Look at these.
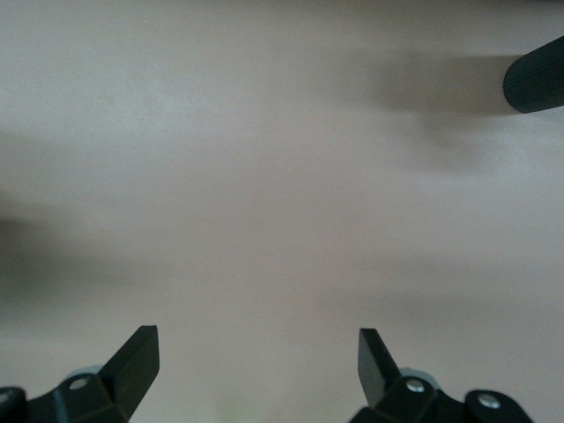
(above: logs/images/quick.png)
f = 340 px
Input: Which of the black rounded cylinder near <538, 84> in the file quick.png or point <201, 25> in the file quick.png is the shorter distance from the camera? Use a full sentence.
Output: Of the black rounded cylinder near <538, 84> in the file quick.png and point <201, 25> in the file quick.png, the camera is closer to the black rounded cylinder near <538, 84> in the file quick.png.
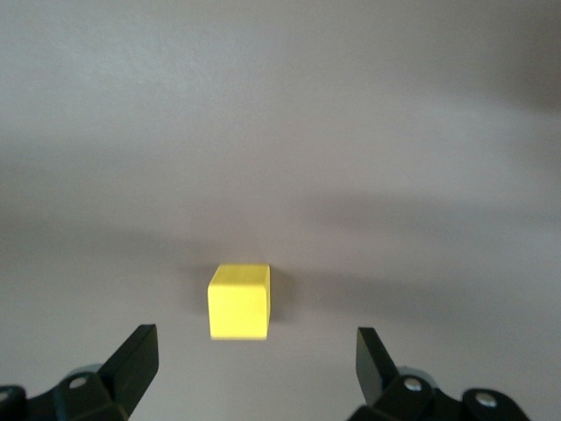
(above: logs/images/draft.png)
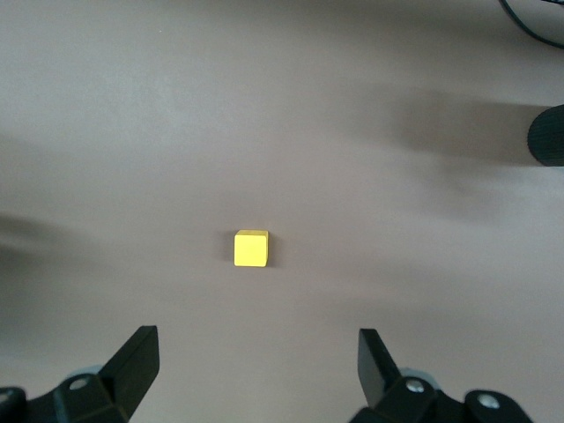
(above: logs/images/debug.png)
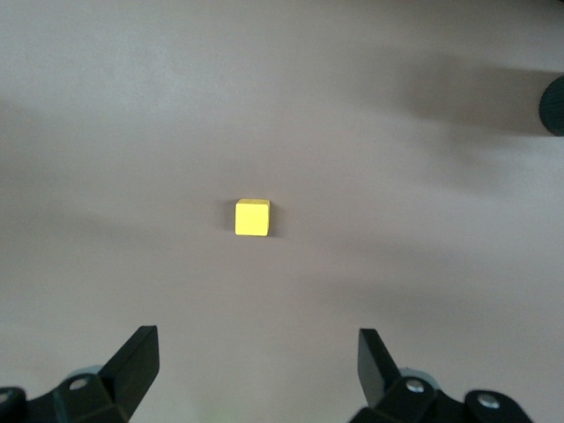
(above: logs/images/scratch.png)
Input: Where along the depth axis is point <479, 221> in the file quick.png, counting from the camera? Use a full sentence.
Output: The picture puts point <479, 221> in the file quick.png at a depth of 60.6 cm.
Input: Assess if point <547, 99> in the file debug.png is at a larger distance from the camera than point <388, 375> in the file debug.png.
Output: Yes
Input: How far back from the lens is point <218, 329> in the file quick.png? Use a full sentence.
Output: Point <218, 329> in the file quick.png sits 65.3 cm from the camera.
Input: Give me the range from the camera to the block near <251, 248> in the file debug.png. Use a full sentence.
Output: The camera is separated from the block near <251, 248> in the file debug.png by 53.1 cm.
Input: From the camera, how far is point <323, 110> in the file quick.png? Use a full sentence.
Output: Relative to the camera, point <323, 110> in the file quick.png sits at a depth of 58.8 cm.
